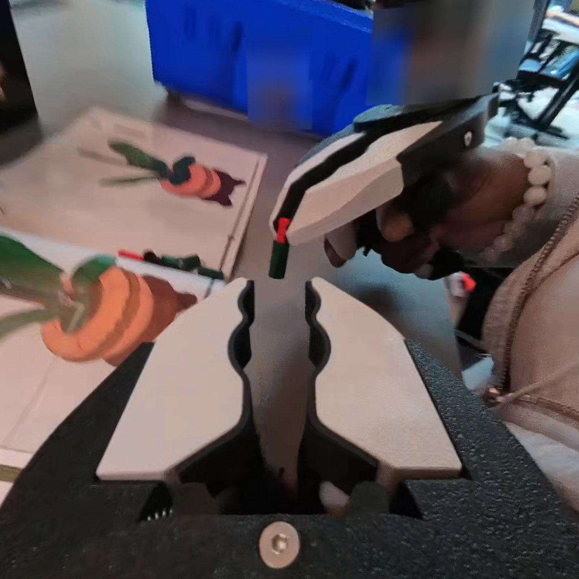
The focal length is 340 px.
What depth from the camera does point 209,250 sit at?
9.52 inches

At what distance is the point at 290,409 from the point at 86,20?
2.145ft

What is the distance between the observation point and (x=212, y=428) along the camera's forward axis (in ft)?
0.23

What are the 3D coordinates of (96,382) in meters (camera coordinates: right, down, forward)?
(-0.091, 0.045, 0.158)

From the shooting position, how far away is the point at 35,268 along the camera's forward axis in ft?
0.59

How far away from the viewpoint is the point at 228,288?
0.387ft

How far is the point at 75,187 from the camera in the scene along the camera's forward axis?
256 mm

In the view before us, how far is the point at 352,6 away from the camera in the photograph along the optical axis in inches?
61.68

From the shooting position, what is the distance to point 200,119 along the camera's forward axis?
39.0 cm

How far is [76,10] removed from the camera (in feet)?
1.78

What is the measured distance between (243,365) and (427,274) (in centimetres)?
17.1

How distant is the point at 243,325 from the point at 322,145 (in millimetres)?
149

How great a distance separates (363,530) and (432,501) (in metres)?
0.01

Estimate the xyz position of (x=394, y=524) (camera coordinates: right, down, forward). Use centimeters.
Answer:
(1.6, 3.5, 5.0)

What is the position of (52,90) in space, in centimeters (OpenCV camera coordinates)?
(-24.0, -19.9, 35.2)

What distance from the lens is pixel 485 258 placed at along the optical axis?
22.7 centimetres
